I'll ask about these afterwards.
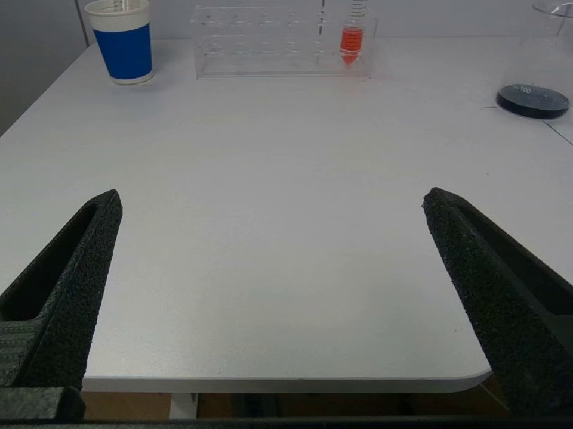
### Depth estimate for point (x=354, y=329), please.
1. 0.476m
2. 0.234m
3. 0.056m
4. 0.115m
2

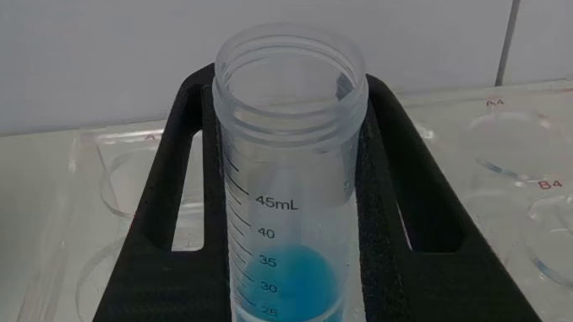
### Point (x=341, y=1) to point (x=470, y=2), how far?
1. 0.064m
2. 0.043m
1

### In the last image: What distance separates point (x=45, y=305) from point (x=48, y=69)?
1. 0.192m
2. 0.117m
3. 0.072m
2

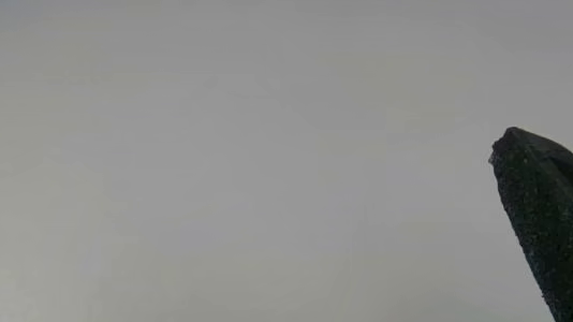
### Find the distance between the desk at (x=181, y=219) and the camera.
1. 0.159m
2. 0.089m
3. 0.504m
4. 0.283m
4

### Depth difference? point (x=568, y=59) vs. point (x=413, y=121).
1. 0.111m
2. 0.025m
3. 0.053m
3

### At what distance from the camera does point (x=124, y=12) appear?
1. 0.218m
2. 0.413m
2

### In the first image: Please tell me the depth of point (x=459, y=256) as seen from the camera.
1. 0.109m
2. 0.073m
1

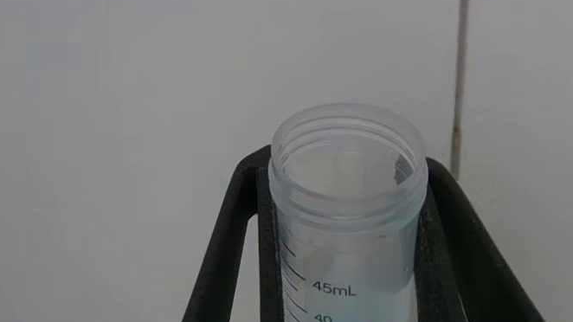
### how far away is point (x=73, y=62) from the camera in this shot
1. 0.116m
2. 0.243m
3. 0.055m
2

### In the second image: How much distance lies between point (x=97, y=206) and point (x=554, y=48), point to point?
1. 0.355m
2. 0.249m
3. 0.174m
2

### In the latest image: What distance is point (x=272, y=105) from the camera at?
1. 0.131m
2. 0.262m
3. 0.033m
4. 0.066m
2

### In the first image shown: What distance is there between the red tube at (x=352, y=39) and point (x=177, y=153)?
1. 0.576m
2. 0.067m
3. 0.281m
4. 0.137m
3

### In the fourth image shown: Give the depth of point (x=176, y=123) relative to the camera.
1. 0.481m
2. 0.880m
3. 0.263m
3

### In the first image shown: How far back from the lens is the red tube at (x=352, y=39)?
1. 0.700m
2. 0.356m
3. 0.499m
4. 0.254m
3

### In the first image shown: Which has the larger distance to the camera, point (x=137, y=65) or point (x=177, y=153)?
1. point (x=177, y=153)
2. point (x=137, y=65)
2

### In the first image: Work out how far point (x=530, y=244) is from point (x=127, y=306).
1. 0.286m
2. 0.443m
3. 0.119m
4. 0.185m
1

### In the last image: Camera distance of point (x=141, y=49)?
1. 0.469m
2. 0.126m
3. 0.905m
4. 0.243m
4

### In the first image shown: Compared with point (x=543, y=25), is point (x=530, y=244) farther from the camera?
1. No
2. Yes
1

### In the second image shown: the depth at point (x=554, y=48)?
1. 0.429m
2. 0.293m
2

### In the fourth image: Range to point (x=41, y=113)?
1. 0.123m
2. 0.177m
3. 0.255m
3

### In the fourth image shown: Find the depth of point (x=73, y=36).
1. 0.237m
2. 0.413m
1

